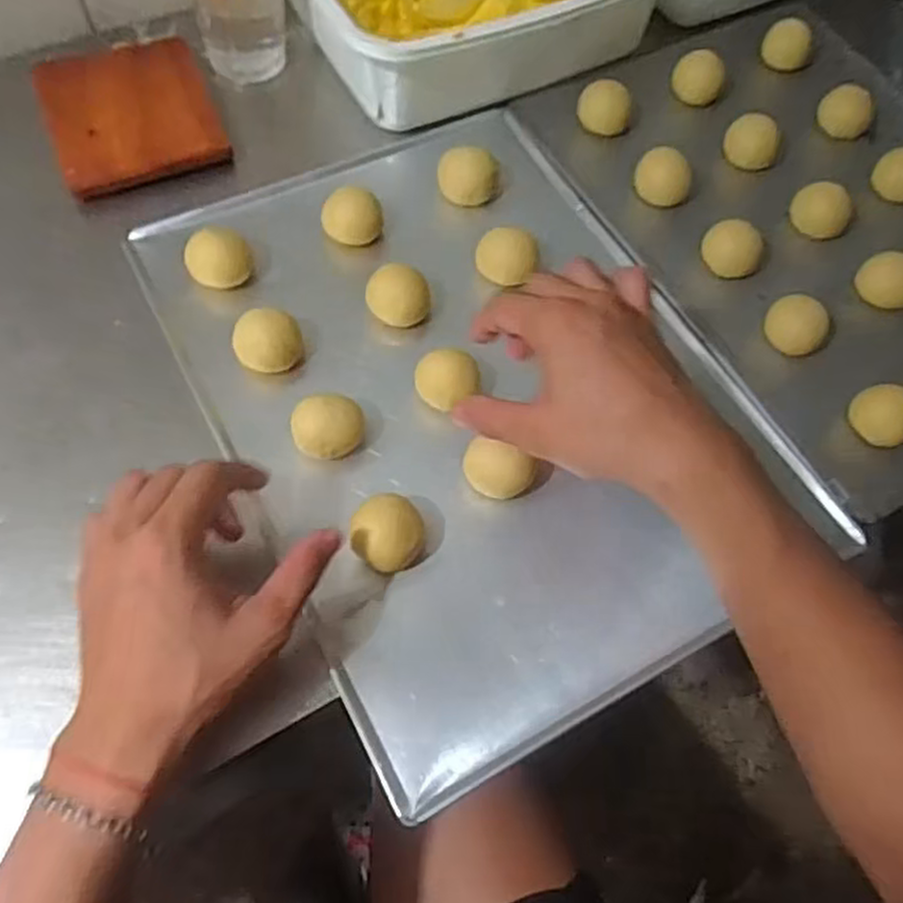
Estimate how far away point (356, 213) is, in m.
0.53
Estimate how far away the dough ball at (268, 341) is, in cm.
49.4
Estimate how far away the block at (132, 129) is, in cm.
58.1
